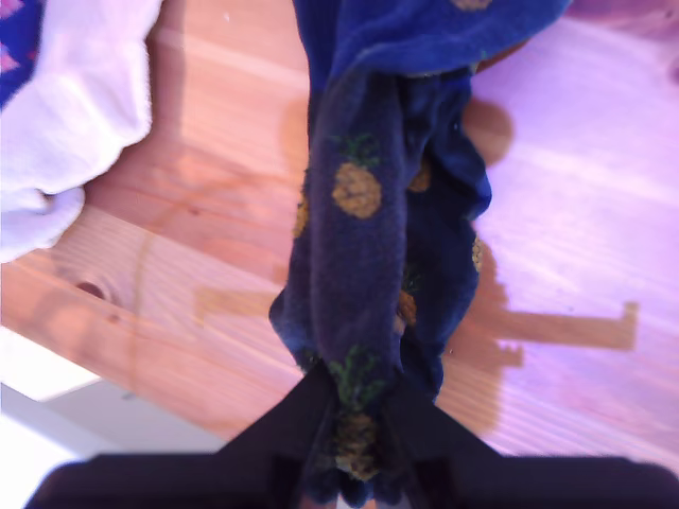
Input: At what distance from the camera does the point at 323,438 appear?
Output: The point at 323,438 has a depth from the camera of 8.7 centimetres.
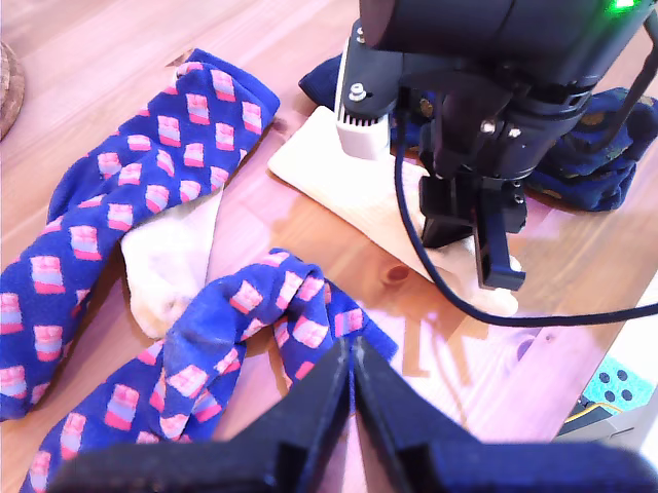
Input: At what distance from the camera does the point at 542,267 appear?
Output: The point at 542,267 has a depth from the camera of 34.3 centimetres.
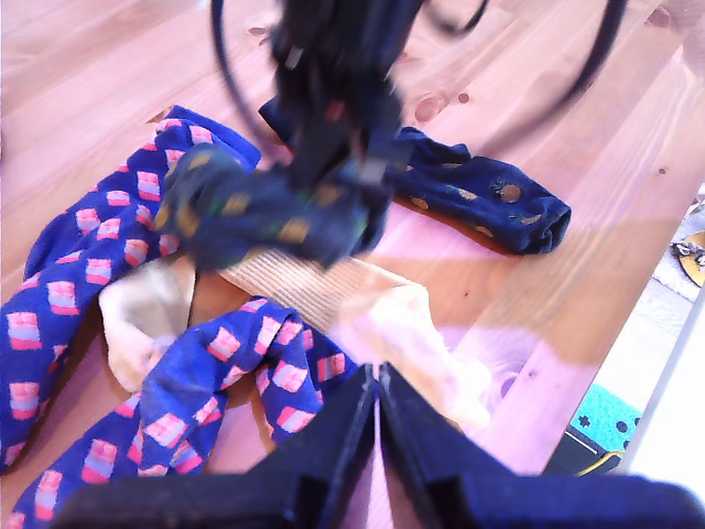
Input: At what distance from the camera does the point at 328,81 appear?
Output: The point at 328,81 has a depth from the camera of 21.9 centimetres.
